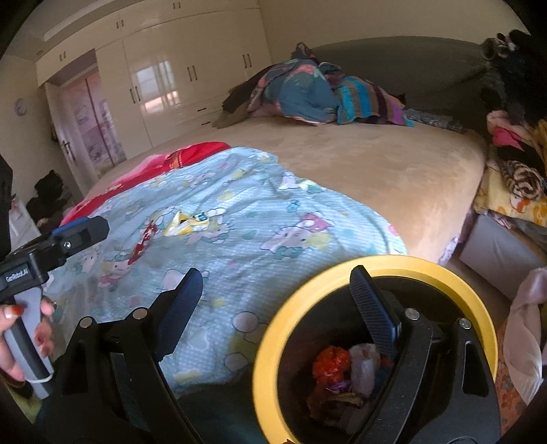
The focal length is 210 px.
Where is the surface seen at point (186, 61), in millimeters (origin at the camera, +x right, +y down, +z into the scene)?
(-1143, -2045, 2014)

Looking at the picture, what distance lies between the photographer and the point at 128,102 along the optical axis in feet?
6.272

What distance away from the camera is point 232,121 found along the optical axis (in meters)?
1.516

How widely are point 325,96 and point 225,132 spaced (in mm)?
713

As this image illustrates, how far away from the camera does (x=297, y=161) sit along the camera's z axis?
2.103ft

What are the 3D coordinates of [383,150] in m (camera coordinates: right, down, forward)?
(0.358, -0.218, 0.598)

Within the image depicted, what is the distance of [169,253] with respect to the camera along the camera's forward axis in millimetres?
346

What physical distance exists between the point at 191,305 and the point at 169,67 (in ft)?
9.875

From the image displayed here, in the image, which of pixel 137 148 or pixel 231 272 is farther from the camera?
pixel 137 148

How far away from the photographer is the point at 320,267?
0.274 meters

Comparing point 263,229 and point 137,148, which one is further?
point 137,148

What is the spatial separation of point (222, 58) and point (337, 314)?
123.26 inches

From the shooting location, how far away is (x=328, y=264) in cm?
27.6

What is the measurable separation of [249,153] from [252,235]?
390 mm

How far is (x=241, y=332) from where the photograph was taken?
22.1 centimetres

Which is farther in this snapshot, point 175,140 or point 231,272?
point 175,140

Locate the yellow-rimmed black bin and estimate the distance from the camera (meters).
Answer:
[342, 273], 0.234 meters

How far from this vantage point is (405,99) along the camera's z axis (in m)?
1.065
